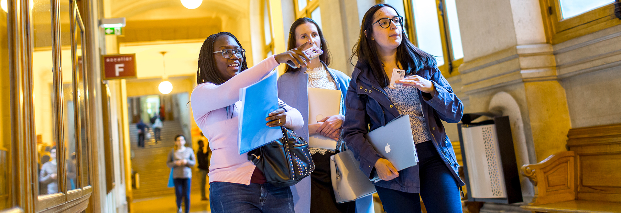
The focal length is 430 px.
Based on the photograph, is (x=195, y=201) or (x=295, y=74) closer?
(x=295, y=74)

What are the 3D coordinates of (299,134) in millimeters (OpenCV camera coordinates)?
(-68, 164, 2564)

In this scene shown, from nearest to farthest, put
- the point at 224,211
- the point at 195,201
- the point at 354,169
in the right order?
the point at 224,211
the point at 354,169
the point at 195,201

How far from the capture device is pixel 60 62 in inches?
102

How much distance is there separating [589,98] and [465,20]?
52.6 inches

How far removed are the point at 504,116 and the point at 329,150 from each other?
6.34ft

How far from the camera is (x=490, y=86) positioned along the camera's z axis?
3.96m

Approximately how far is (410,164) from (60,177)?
1865mm

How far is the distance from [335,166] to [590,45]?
233 cm

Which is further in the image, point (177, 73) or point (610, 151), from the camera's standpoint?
point (177, 73)

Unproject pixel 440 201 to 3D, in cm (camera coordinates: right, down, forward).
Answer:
(61, 45, 204)

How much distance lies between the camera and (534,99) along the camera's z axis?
362cm

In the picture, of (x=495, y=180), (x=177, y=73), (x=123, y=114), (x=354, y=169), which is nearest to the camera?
(x=354, y=169)

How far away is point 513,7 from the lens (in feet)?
12.2

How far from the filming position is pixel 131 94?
85.2 ft

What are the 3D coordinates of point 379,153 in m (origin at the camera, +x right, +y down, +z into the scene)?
(0.35, 0.24, 2.21)

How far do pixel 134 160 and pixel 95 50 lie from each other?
15.9m

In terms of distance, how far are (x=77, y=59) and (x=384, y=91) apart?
2.70 m

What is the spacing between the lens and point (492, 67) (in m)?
3.92

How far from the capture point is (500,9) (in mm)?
3852

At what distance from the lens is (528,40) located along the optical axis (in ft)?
12.2

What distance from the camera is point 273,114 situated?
5.99 feet

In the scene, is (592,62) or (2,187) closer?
(2,187)
